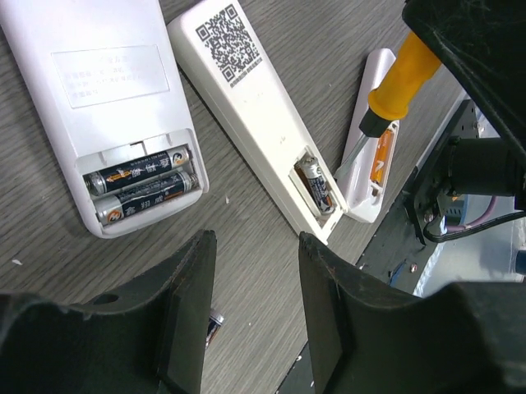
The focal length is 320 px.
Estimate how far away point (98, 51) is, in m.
0.113
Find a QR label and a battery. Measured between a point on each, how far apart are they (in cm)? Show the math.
QR label: at (225, 36), depth ≈ 14.3 cm
Battery: at (113, 178), depth ≈ 12.2 cm
Offset in the image plane ≈ 7.6 cm
Depth offset = 14.3 - 12.2 = 2.1 cm
Distance = sqrt(offset in the image plane^2 + depth offset^2) = sqrt(7.6^2 + 2.1^2) = 7.9 cm
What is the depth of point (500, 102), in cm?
11.0
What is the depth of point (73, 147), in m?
0.111
